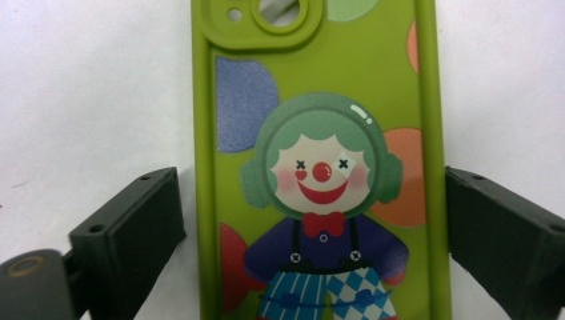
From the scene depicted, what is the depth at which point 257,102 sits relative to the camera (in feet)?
0.306

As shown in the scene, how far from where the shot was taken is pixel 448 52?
0.104 m

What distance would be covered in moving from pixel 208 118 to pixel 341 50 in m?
0.048

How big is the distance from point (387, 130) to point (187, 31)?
7.9 cm

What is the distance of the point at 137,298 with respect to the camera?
66 millimetres

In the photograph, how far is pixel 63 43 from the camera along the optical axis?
0.104 meters

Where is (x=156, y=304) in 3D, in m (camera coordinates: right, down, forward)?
(-0.044, 0.050, 0.100)

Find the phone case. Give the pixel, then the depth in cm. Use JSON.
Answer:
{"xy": [320, 166], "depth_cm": 9.1}

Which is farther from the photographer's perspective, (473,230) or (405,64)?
(405,64)

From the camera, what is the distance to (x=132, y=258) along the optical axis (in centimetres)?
6.4

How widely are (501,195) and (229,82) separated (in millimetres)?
80

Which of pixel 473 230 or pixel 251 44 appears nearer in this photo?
pixel 473 230

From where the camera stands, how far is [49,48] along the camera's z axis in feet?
0.342

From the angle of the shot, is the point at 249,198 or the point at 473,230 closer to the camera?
the point at 473,230

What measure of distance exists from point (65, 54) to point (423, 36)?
12.4 cm

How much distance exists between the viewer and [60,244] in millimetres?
101

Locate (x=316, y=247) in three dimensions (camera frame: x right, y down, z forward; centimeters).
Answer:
(1.1, 2.7, 9.1)

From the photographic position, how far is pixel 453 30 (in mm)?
104
